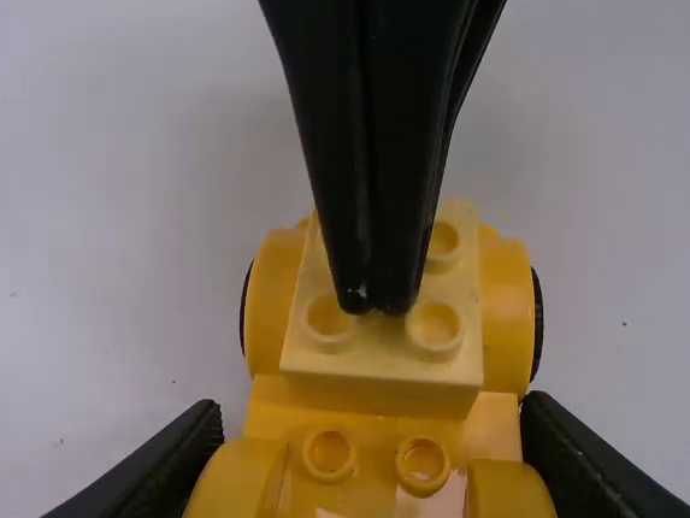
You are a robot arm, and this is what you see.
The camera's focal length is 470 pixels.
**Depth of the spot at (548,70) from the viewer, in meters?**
Around 0.177 meters.

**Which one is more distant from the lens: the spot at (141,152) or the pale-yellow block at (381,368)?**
The spot at (141,152).

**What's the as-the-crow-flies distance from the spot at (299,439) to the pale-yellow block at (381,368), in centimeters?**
Around 2.2 centimeters.

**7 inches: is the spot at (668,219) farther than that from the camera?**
No.

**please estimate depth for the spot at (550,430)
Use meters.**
Around 0.076 meters.

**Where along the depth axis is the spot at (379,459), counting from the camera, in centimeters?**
Around 8.0 centimeters.

